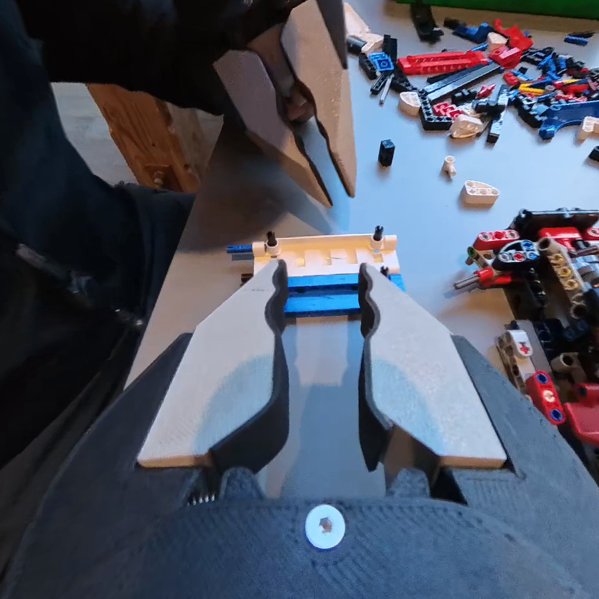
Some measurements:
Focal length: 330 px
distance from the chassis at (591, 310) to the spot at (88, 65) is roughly 17 inches
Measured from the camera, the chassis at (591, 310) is 5 inches away.
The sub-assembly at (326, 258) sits 8 inches from the camera.
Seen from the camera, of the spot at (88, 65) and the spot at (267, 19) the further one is the spot at (88, 65).
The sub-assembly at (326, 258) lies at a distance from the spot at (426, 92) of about 8 inches.
